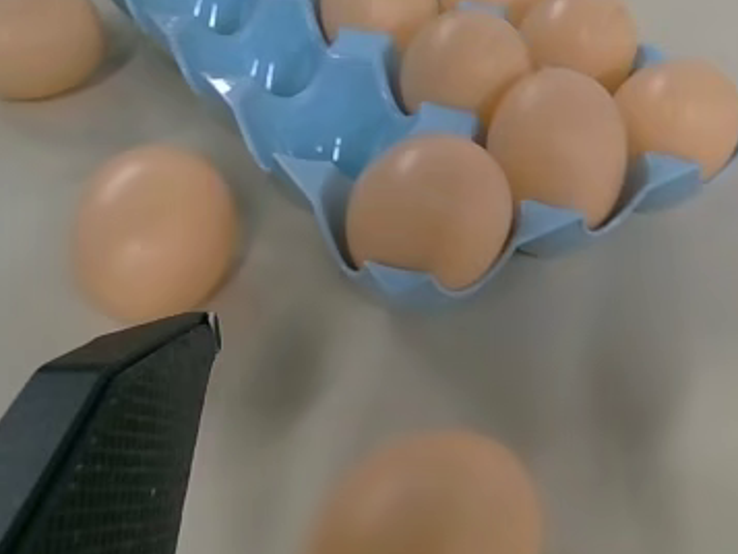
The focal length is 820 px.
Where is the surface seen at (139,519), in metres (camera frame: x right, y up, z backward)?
(-0.021, -0.023, -0.079)

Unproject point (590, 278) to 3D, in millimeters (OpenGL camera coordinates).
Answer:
(63, 0, -228)

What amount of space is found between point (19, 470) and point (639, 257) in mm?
200

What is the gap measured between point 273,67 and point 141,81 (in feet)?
0.189

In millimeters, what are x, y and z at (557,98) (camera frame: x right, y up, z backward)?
(49, 47, -209)

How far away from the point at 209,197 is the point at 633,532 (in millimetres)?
124

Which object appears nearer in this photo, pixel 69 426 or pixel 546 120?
pixel 69 426

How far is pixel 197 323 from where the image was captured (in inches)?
4.07

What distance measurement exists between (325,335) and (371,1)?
0.377ft

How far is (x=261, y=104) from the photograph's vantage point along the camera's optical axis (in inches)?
9.69

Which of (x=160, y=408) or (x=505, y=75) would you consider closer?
(x=160, y=408)

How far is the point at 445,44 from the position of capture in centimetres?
23.3

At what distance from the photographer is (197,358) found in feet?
0.330

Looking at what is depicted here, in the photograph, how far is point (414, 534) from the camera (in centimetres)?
13.0

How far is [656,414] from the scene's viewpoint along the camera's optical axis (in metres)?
0.190

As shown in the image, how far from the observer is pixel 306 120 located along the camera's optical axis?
24.2 centimetres

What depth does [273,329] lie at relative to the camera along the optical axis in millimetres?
214

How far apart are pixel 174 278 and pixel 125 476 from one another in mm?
124

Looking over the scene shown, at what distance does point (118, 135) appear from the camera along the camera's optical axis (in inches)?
10.76

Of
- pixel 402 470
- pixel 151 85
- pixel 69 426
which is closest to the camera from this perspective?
pixel 69 426

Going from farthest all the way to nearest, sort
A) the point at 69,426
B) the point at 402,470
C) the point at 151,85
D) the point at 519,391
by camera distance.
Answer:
the point at 151,85 > the point at 519,391 > the point at 402,470 > the point at 69,426

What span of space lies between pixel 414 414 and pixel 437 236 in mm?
42

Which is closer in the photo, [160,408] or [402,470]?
[160,408]
